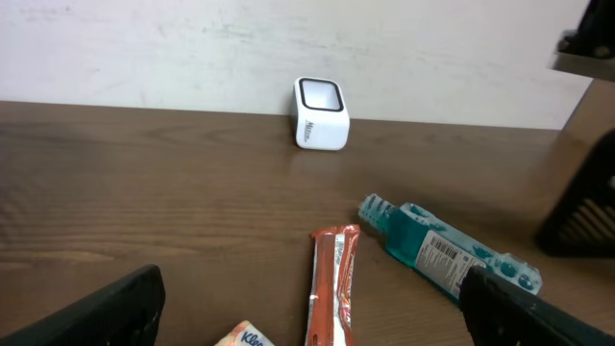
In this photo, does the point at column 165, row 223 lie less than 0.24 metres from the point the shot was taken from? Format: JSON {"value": false}
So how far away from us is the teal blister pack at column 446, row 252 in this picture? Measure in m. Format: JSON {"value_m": 0.297}
